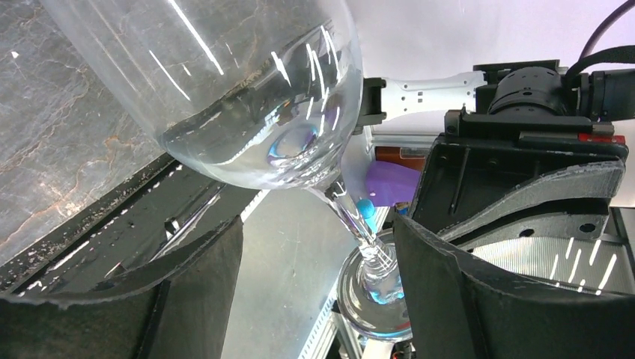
Compute the depth of point (409, 177) in camera coordinates. -> About 33.0 inches.
Point (545, 213) and point (461, 31): distance? -> Just about 22.9 inches.
Say which is nearer to the lens: point (11, 136) or point (461, 31). -> Closer: point (11, 136)
Camera distance of point (95, 275)? -> It's roughly 11.6 inches from the lens.
I need to know which of point (248, 247) and point (545, 213) is farther from the camera. -> Point (248, 247) lies farther out.
What distance separates point (11, 136) from point (272, 324)? -> The distance is about 17.2 inches.
